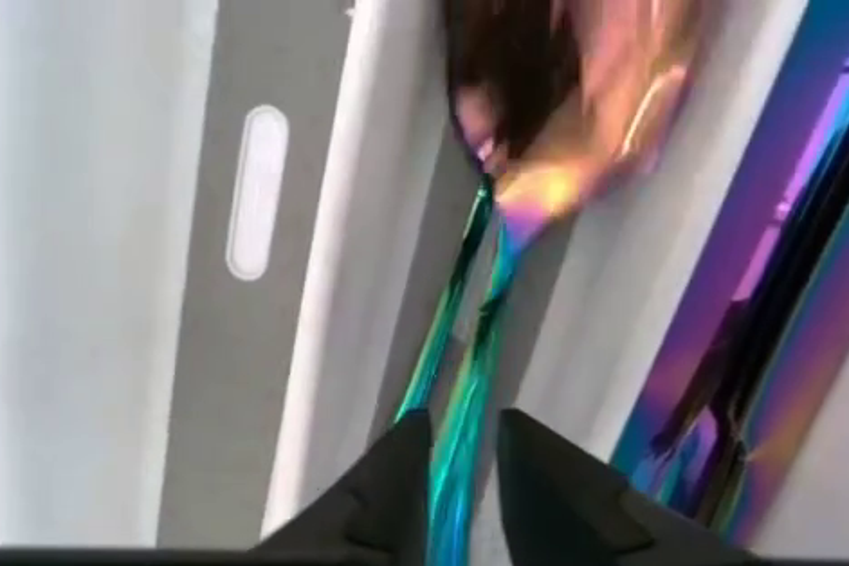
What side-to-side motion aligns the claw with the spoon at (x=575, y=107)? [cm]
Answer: 2.1 centimeters right
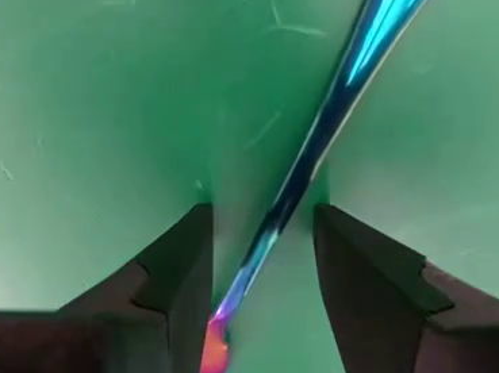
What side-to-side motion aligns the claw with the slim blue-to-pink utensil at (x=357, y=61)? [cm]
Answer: 1.7 centimeters right
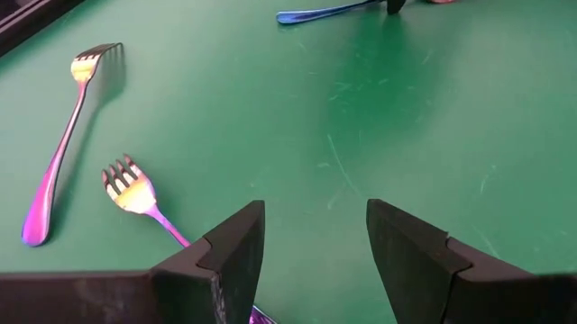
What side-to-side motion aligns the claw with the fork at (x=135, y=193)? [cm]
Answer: 11.2 centimeters left
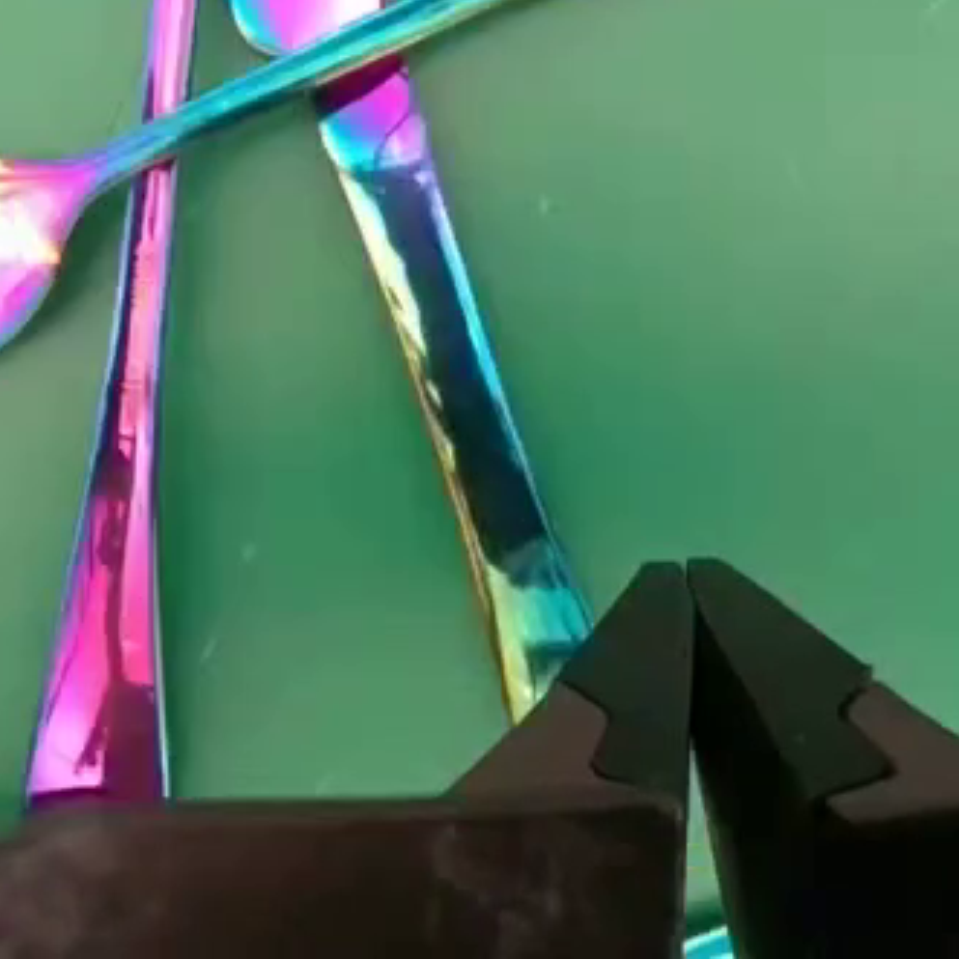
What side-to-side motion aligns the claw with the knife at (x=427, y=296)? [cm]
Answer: 3.5 centimeters left
